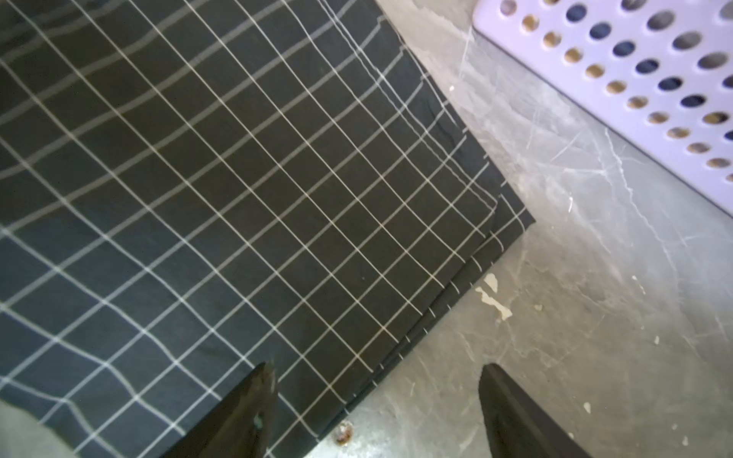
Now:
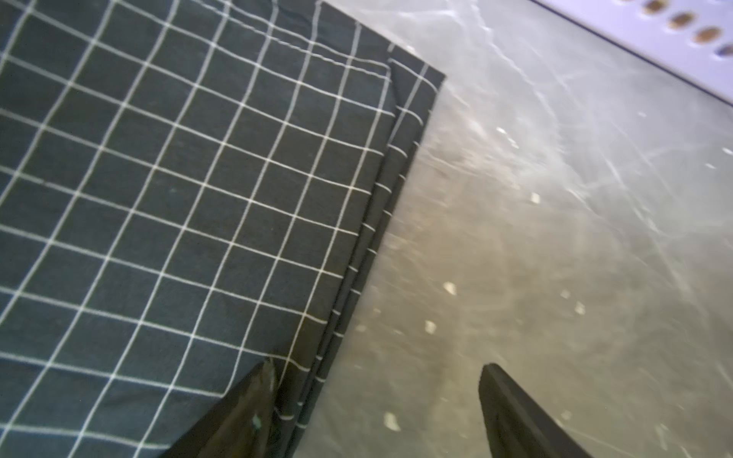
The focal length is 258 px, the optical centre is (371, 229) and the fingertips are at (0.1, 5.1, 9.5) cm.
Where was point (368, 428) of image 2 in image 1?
out of view
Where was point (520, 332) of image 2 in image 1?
[637, 453]
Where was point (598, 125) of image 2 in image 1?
[709, 283]
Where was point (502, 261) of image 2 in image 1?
[628, 390]
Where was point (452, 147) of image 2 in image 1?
[597, 287]
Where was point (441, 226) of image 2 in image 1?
[584, 353]
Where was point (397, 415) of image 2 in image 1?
out of view
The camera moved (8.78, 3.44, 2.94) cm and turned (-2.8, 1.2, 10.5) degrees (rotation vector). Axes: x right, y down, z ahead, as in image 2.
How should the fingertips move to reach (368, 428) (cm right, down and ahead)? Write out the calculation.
In image 1: out of view, so can't triangulate
Estimated depth: about 9.6 cm
Right of the camera: about -0.1 cm
Down from the camera: about 6.9 cm
Offset = (right, down, depth) - fingertips = (-0.1, 6.9, 9.6) - (0.1, 5.1, 9.5) = (-0.2, 1.8, 0.1) cm
Is that point where the fingertips would close? maybe
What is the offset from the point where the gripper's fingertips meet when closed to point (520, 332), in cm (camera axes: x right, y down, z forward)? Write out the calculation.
In image 1: (637, 453)
Lens distortion: small
Without the rotation = (637, 453) rotated by (2.8, -1.2, -10.5) degrees = (650, 379)
Disparity in x = 650 - 520 = 130 px
Pixels from centre = 650 - 371 = 279 px
Depth = (focal length * move right - pixels from centre * move ahead) / disparity = (258 * 8.78 - 279 * 2.94) / 130 = (2265.24 - 820.26) / 130 = 1444.98 / 130 = 11.1 cm
Right of the camera: about 6.4 cm
Down from the camera: about 4.2 cm
Offset = (right, down, depth) - fingertips = (6.4, 4.2, 11.1) - (0.1, 5.1, 9.5) = (6.3, -0.9, 1.6) cm
Is that point where the fingertips would close? no
